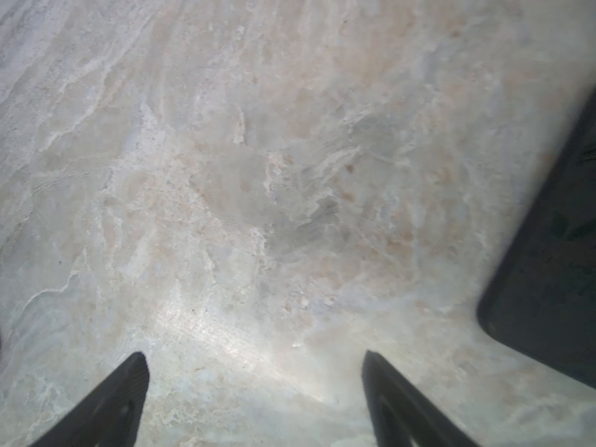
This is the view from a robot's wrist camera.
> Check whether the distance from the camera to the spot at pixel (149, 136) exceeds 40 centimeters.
no
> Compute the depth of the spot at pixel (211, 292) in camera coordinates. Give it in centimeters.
That's 17.8 centimeters.
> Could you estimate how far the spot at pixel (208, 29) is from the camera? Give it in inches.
Its depth is about 6.9 inches.
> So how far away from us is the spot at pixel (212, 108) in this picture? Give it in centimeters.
It's roughly 17.6 centimeters from the lens.
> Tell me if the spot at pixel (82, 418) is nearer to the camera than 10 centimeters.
yes
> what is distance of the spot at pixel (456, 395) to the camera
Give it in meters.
0.173 meters or so.
